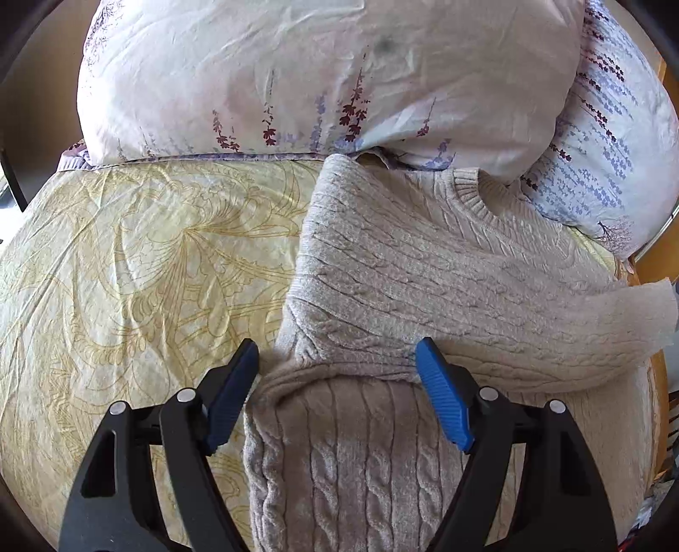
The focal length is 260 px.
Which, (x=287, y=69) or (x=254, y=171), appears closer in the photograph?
(x=287, y=69)

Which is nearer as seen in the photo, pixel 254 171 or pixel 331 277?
pixel 331 277

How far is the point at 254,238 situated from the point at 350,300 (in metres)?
0.079

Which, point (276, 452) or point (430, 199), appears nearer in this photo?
point (276, 452)

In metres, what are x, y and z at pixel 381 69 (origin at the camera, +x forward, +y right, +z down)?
(0.131, 0.029, -0.138)

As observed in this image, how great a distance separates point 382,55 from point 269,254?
0.498ft

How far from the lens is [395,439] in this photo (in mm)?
99

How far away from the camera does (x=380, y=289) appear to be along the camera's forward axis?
133 millimetres

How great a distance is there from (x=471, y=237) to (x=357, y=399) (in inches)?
6.44

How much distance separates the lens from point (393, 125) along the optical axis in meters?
0.175

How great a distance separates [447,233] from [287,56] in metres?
0.169

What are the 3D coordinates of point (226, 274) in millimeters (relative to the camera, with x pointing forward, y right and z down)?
(142, -65, -2)

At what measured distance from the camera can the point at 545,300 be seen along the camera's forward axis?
0.157m

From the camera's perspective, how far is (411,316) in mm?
127

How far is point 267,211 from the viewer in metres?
0.176

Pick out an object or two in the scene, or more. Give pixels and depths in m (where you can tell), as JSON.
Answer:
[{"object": "yellow bedspread", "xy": [140, 263], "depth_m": 0.132}, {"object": "beige cable-knit sweater", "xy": [425, 272]}]

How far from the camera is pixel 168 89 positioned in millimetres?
123

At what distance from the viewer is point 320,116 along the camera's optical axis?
166 millimetres
